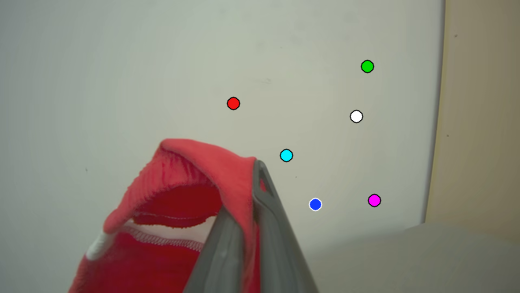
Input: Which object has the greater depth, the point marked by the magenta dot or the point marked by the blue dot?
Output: point marked by the magenta dot
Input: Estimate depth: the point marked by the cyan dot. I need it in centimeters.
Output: 59.8
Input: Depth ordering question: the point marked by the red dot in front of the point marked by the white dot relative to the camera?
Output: Yes
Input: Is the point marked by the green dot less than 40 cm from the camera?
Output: No
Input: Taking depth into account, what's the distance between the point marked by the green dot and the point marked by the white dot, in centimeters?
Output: 17.6
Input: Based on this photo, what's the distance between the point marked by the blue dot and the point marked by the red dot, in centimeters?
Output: 42.7
